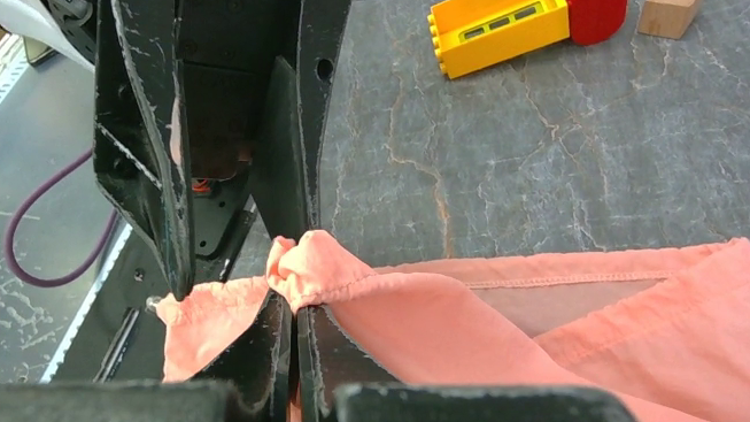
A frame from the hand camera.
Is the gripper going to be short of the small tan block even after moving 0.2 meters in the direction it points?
Yes.
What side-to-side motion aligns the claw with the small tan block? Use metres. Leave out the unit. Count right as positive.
+0.272
